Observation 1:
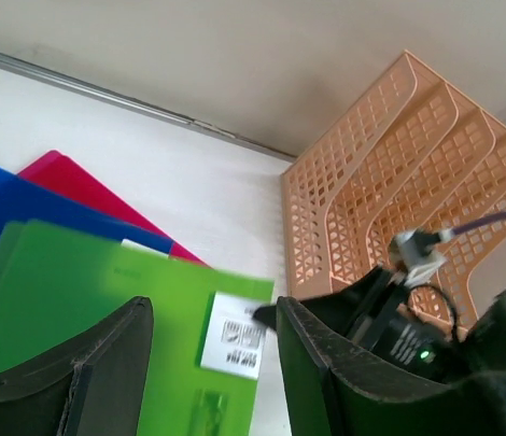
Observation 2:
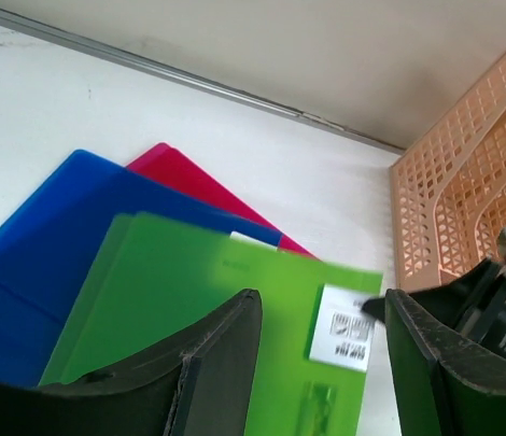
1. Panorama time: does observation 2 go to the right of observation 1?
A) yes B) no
B
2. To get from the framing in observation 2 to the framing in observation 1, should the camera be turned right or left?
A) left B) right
B
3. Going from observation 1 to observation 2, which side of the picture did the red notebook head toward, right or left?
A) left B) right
B
